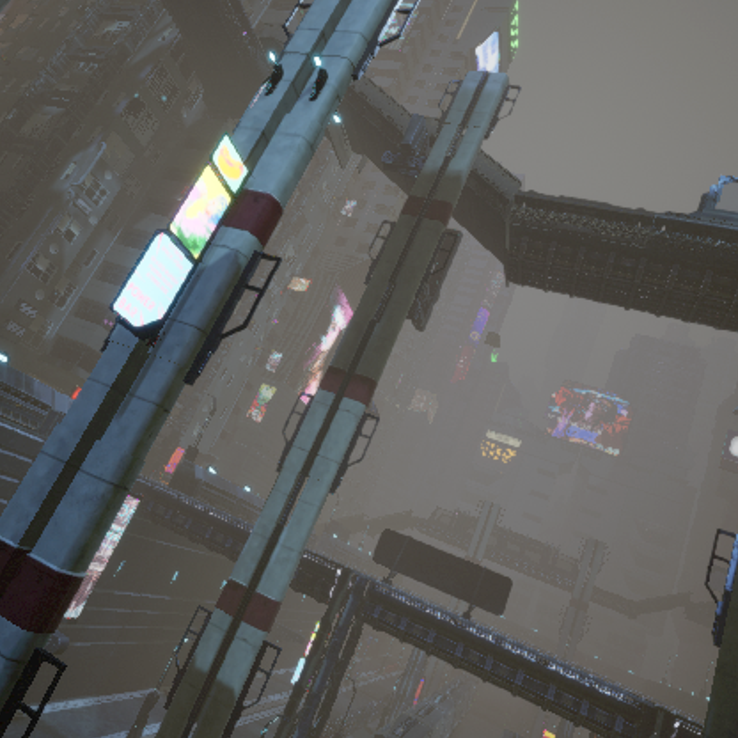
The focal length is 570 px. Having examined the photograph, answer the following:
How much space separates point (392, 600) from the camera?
25.8 metres

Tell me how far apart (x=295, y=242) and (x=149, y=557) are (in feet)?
126

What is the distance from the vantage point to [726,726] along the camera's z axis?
15.4m

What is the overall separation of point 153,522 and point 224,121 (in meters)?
29.5

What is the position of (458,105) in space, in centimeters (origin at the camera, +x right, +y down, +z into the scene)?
(434, -1278, 2789)

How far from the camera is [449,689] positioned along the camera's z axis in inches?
2133

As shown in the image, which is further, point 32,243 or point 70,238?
point 70,238

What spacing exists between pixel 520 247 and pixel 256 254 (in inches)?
666

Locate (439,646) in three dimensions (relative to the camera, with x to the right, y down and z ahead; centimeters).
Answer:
(311, 1240, 2499)

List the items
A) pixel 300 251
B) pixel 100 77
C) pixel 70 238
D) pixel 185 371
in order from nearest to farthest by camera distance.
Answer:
pixel 185 371
pixel 70 238
pixel 100 77
pixel 300 251

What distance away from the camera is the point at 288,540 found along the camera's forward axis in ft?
68.3

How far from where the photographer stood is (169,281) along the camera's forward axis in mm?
12026

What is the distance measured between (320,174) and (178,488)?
35.9 m

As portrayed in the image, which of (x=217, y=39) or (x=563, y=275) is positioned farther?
(x=217, y=39)

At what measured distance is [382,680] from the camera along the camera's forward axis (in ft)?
247

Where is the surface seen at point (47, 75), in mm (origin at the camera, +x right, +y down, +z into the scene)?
(-21109, -19197, 37882)

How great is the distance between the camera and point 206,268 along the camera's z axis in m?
12.8

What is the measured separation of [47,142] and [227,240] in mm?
29453

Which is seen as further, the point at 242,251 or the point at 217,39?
the point at 217,39

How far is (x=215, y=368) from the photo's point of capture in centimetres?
5177

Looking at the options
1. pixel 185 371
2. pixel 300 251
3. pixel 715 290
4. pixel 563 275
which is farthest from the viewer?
pixel 300 251

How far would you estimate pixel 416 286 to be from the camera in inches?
958

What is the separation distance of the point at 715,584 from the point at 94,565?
59992 millimetres
